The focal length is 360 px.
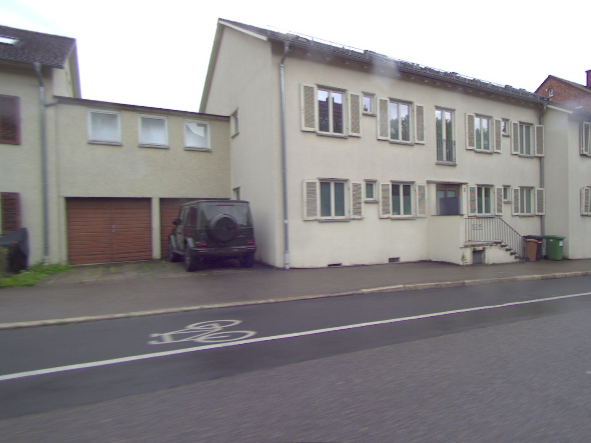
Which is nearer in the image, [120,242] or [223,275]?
[223,275]

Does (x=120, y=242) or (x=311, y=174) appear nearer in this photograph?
(x=311, y=174)

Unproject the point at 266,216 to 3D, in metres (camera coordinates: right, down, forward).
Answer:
(-0.87, -0.15, 11.29)

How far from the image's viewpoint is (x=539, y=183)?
16712mm

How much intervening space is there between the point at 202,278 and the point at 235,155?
575 cm

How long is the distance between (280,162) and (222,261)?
11.3ft

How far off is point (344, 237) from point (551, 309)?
11605 mm

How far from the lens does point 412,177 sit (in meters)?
13.3

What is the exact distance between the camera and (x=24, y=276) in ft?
27.1

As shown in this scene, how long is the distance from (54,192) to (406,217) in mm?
11981

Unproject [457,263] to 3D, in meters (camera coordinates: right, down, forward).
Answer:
(5.59, 1.40, 12.23)

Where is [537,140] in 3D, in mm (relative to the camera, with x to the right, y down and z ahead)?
(11459, -3655, 16644)

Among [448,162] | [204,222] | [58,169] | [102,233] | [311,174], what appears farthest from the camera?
[448,162]

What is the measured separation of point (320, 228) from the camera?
11569 millimetres

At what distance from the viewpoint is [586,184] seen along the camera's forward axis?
16.5 meters

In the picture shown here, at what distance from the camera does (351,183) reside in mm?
12020

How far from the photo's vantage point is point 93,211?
13.1 m

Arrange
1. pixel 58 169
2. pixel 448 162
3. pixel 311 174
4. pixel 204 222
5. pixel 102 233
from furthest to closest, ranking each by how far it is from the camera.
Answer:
pixel 448 162 → pixel 102 233 → pixel 58 169 → pixel 311 174 → pixel 204 222

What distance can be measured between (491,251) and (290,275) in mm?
7841

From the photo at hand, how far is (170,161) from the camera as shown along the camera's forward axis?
13875 mm

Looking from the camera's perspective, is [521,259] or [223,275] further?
[521,259]

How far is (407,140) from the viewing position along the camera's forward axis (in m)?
13.2

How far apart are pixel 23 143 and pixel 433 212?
45.7 ft
